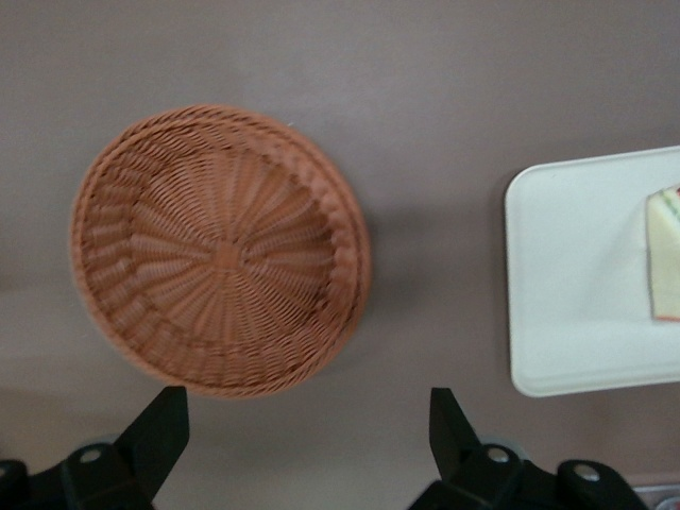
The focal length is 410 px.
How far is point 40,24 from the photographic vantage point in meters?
0.40

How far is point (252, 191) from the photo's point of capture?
16.59 inches

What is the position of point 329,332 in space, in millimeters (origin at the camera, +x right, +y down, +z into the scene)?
(-13, 73, 422)

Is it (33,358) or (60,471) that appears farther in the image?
(33,358)

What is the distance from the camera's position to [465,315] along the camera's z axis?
1.524ft

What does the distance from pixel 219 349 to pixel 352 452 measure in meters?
0.21

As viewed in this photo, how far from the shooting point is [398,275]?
0.45 meters

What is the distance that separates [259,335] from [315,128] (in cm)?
23.1

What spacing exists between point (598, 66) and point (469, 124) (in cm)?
13.2

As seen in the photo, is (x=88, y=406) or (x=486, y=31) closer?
(x=486, y=31)

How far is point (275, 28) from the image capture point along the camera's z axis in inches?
15.51

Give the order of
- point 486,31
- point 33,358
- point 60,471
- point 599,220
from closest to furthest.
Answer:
point 60,471 < point 486,31 < point 599,220 < point 33,358

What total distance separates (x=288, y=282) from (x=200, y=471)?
0.29 m

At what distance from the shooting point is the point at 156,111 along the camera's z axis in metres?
0.41

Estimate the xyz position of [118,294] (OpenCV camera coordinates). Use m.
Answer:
(-0.238, 0.036, 0.435)

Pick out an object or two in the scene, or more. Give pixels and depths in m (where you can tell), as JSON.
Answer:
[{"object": "sandwich", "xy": [664, 255]}, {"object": "tray", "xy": [578, 276], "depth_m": 0.449}, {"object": "basket", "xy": [219, 251], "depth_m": 0.441}]

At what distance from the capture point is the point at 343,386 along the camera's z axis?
1.611 ft

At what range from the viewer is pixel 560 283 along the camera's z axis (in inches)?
17.74
